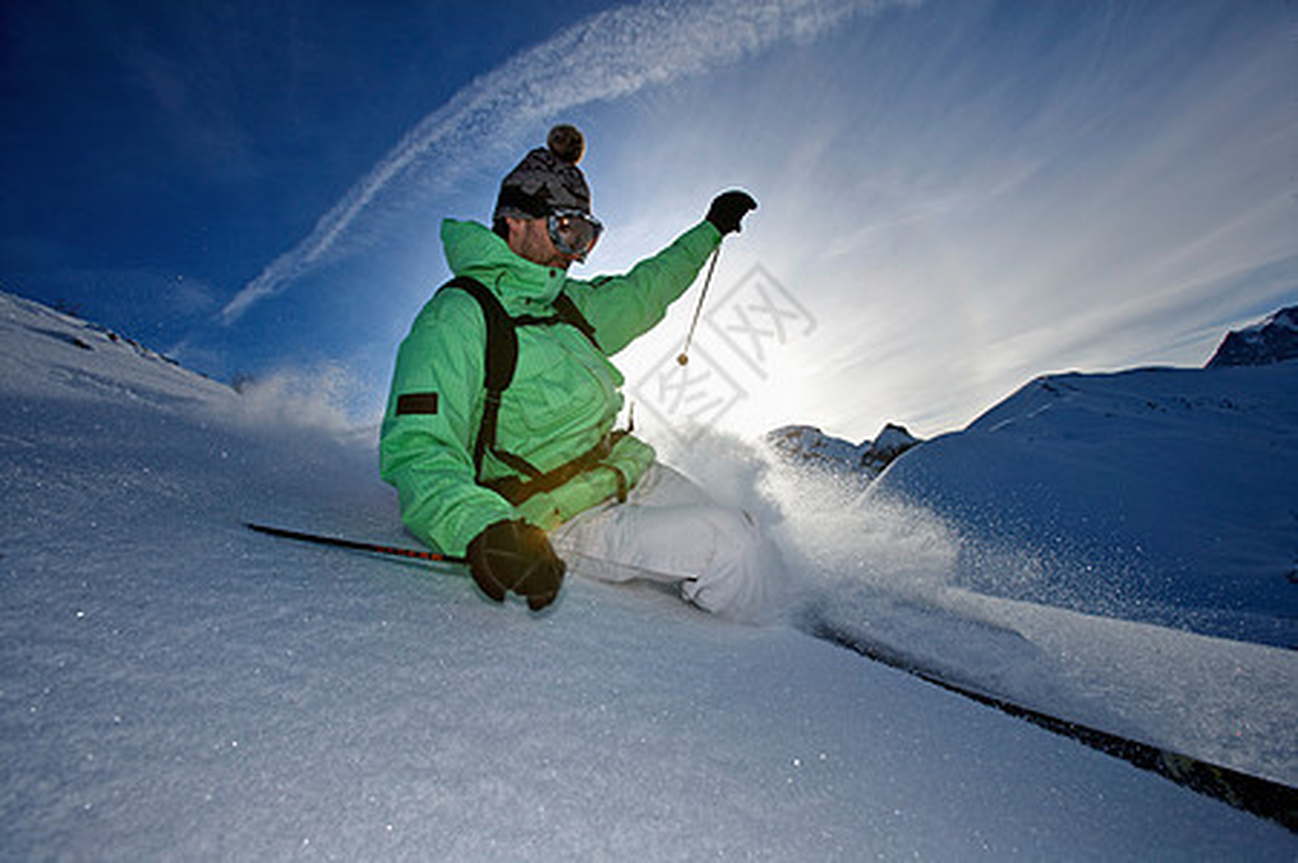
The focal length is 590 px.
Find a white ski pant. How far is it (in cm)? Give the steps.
Location: (677, 548)
Opposite edges: (562, 524), (787, 579)
Span in the image = √((787 - 562)² + (579 - 524)²) = 232 px
Real span ≈ 50.2 cm
Distance from the camera = focal length · real span / span in the image = 590 · 50.2 / 232 = 127.7 cm
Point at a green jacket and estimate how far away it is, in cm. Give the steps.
Location: (536, 392)
Opposite edges: (404, 519), (703, 222)
Span in the image = √((703 - 404)² + (519 - 222)²) = 421 px
Real span ≈ 93.5 cm
Distance from the camera = focal length · real span / span in the image = 590 · 93.5 / 421 = 131.0 cm
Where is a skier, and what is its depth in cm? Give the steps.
Location: (554, 409)
Opposite edges: (502, 185), (605, 576)
Span in the image = √((605 - 502)² + (576 - 185)²) = 404 px
Real span ≈ 89.7 cm
Distance from the camera = focal length · real span / span in the image = 590 · 89.7 / 404 = 131.0 cm
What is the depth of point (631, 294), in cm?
187.1
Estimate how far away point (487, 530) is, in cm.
91.2
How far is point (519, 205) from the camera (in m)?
1.501
